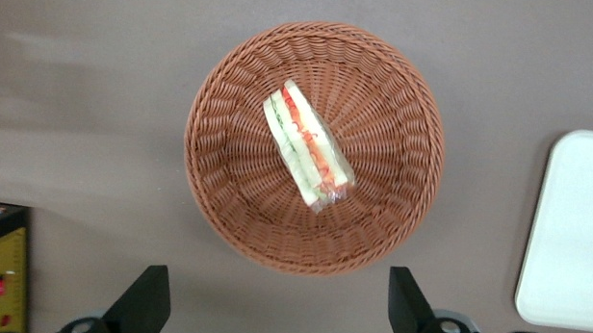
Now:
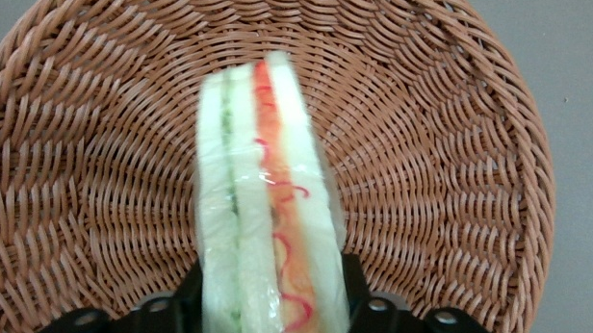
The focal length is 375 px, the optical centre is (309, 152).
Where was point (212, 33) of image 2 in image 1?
[259, 79]
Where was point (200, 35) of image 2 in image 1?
[255, 82]
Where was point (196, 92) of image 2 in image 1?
[263, 109]
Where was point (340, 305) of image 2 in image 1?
[346, 167]
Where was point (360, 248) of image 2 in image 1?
[363, 152]
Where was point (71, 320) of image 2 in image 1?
on the gripper
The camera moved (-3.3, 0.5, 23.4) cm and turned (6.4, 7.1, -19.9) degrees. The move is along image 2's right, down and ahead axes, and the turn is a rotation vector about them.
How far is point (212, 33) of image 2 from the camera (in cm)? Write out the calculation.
Match in image 1: (259, 79)
Lens distortion: small
Corrected for the turn = (259, 79) rotated by (-6.4, -7.1, 19.9) degrees = (234, 99)
Disparity in y = 99 - 33 = 66 px
Pixels from centre = 99 - 152 = -53 px
Depth = (focal length * move down - pixels from centre * move ahead) / disparity = (375 * 0.5 - (-53) * 23.4) / 66 = (187.5 - (-1240.2)) / 66 = 1427.7 / 66 = 21.6 cm
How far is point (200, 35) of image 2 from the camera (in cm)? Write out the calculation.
Match in image 1: (255, 82)
Lens distortion: small
Corrected for the turn = (255, 82) rotated by (-6.4, -7.1, 19.9) degrees = (229, 101)
Disparity in y = 101 - 35 = 66 px
Pixels from centre = 101 - 152 = -51 px
Depth = (focal length * move down - pixels from centre * move ahead) / disparity = (375 * 0.5 - (-51) * 23.4) / 66 = (187.5 - (-1193.4)) / 66 = 1380.9 / 66 = 20.9 cm
